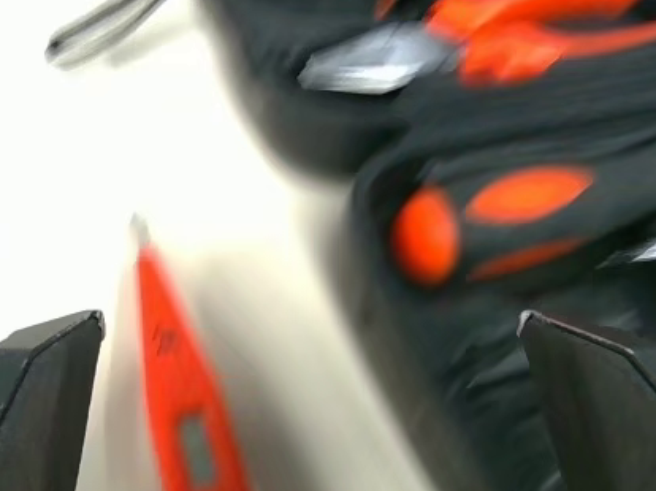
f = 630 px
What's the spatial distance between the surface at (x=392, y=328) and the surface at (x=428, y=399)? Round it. 0.02 metres
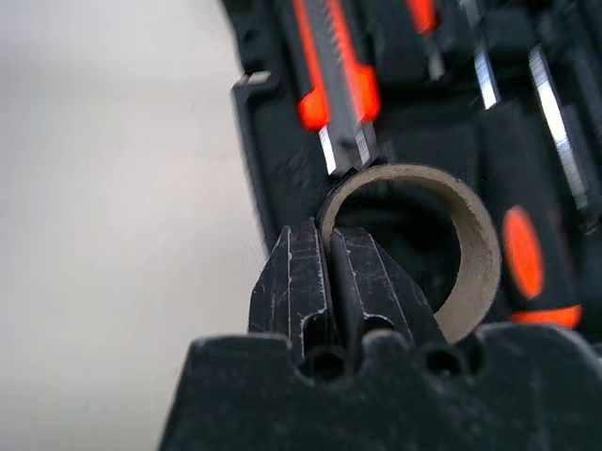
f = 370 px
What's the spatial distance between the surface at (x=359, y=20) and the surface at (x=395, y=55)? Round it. 0.02 metres
